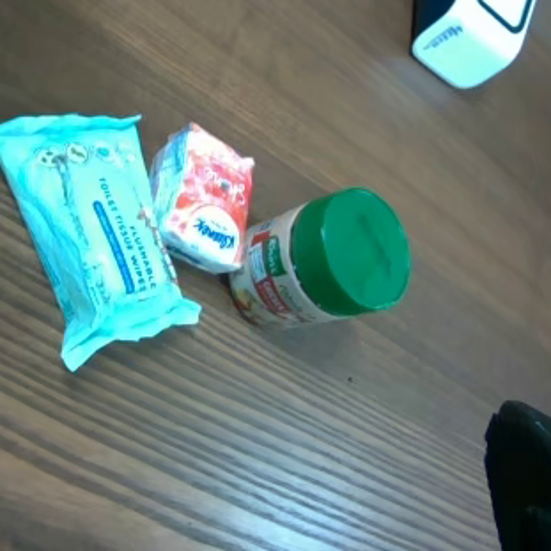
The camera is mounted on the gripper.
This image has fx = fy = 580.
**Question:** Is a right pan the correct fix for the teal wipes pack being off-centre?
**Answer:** no

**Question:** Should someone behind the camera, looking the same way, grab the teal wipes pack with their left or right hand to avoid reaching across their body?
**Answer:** left

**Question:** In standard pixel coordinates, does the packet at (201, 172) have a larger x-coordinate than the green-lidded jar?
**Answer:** no

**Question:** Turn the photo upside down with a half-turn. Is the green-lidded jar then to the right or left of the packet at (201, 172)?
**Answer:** left

